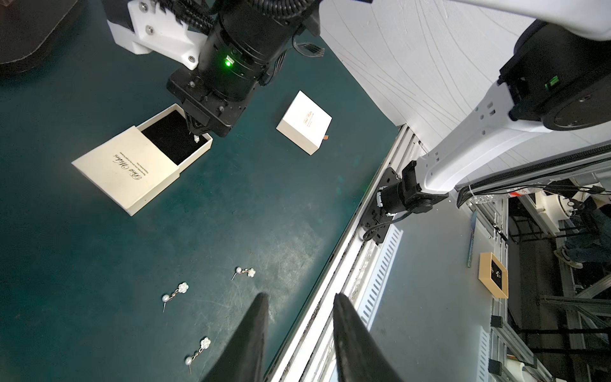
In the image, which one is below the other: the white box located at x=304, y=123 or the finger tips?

the finger tips

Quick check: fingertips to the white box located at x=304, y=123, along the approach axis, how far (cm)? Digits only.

37.4

